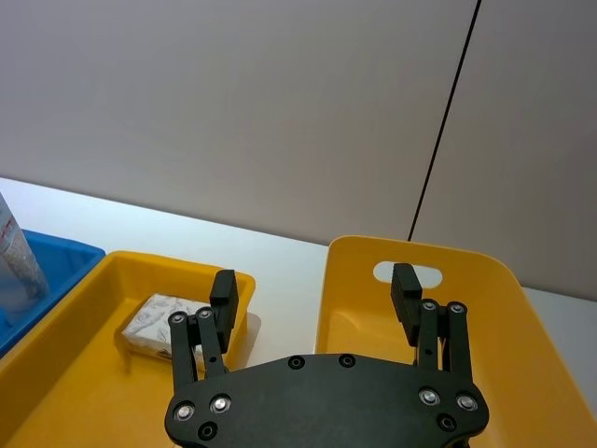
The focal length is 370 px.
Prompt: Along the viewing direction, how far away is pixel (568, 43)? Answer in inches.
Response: About 13.7 inches.

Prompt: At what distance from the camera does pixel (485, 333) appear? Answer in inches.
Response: About 15.2 inches.

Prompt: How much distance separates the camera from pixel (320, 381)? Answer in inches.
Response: About 4.5 inches.

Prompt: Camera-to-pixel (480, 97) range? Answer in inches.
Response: About 15.4 inches.

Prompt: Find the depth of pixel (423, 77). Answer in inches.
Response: About 15.5 inches.

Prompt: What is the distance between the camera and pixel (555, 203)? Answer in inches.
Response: About 17.1 inches.

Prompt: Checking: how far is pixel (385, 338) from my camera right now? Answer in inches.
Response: About 17.1 inches.

